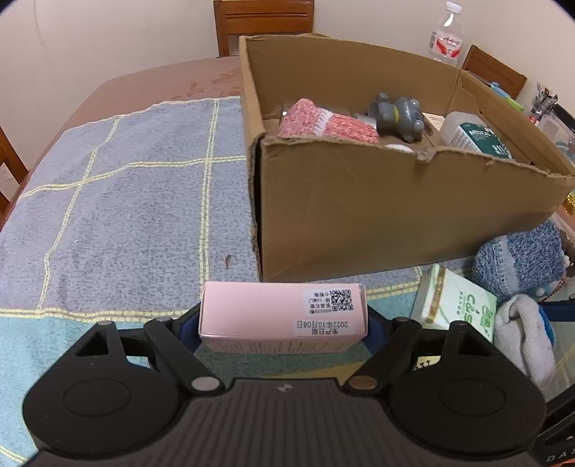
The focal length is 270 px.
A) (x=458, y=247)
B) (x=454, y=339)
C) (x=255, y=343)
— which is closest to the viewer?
(x=454, y=339)

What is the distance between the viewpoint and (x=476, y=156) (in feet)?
0.29

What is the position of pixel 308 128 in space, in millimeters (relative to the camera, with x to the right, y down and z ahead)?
(18, -89, 197)

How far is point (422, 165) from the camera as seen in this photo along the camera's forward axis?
0.09 meters

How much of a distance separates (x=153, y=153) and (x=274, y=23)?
89.8 cm

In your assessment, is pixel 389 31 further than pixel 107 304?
Yes

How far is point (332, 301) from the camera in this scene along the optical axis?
0.398 ft

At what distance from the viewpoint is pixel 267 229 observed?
12.1cm

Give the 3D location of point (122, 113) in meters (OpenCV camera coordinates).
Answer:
(-0.244, -0.193, 0.314)

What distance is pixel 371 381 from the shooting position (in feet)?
0.20

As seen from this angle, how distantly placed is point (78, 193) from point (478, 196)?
327mm

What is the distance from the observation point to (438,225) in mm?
132

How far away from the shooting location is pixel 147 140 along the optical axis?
0.851 ft

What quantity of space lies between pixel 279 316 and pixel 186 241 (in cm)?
10.2

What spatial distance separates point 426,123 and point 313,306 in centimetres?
30.6

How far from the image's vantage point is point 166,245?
180 mm

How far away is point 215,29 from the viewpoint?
0.76 m

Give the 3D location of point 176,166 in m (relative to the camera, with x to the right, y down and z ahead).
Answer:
(-0.103, -0.072, 0.234)

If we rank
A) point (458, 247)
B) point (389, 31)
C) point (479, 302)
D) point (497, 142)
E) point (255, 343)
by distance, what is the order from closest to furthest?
point (255, 343) < point (479, 302) < point (458, 247) < point (497, 142) < point (389, 31)

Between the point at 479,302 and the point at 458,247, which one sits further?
the point at 458,247

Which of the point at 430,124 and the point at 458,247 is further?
the point at 430,124

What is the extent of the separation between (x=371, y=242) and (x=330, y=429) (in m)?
0.11
